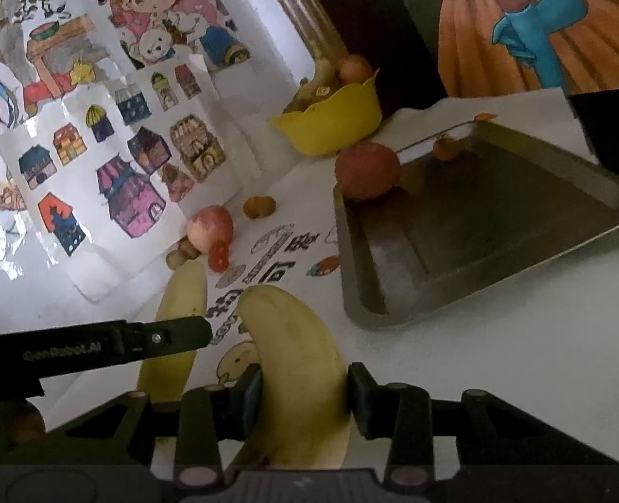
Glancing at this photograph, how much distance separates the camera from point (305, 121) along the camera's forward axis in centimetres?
55.7

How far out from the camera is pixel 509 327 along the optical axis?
6.29 inches

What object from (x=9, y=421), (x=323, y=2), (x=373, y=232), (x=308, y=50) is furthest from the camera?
(x=308, y=50)

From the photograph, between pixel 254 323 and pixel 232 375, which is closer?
pixel 254 323

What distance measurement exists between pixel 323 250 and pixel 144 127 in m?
0.338

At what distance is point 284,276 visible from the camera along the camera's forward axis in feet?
1.075

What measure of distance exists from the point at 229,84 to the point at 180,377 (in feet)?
1.847

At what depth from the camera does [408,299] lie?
211 millimetres

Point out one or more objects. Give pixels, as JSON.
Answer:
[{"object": "metal tray", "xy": [520, 259]}]

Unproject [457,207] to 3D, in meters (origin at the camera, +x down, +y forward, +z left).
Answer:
(-0.038, 0.280, -0.122)

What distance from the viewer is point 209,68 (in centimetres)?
56.7

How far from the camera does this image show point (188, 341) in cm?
18.1

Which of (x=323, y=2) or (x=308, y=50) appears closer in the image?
(x=323, y=2)

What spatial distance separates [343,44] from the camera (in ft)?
2.096

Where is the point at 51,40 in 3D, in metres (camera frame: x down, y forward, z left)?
(-0.317, 0.351, 0.364)

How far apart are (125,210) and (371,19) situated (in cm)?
73.4

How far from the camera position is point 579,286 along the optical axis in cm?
15.2

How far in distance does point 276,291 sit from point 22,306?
0.365 metres
